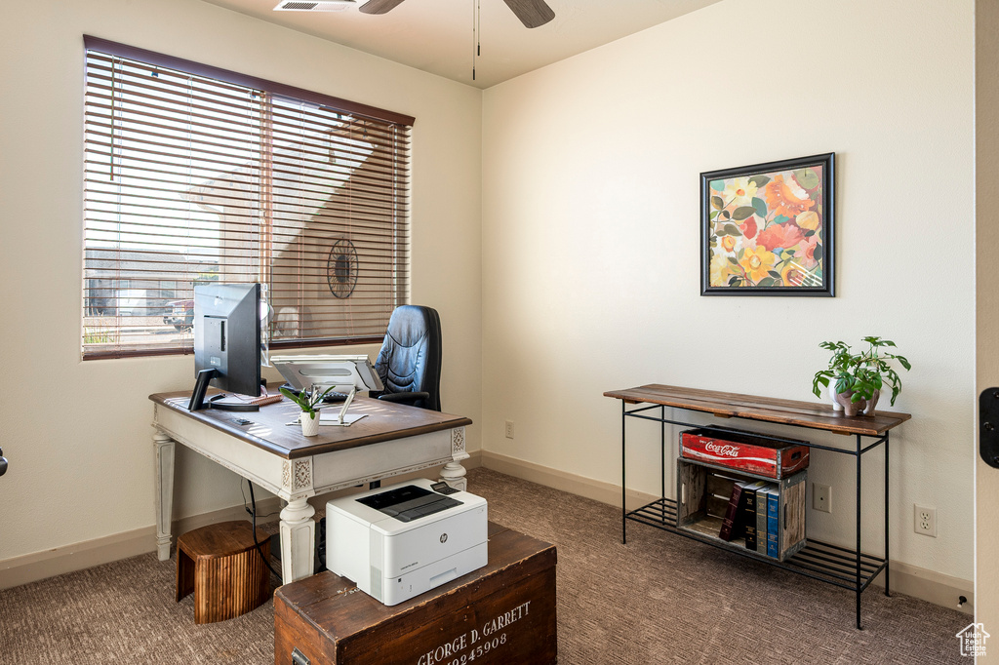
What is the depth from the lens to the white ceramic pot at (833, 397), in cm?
246.7
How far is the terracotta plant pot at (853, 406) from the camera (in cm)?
239.6
